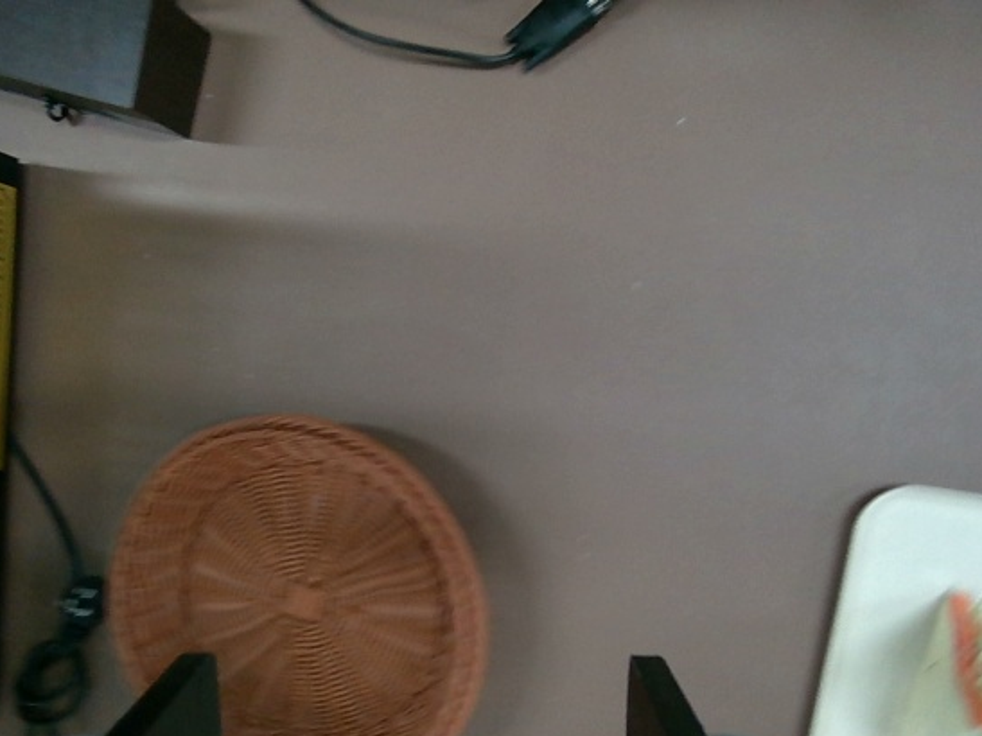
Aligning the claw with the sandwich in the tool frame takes 11.4 in right and 5.2 in down.
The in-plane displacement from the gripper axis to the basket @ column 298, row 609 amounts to 5.0 in left and 5.5 in down.
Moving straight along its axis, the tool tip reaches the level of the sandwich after 8.1 in.
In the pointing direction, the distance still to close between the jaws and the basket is 14.0 in.
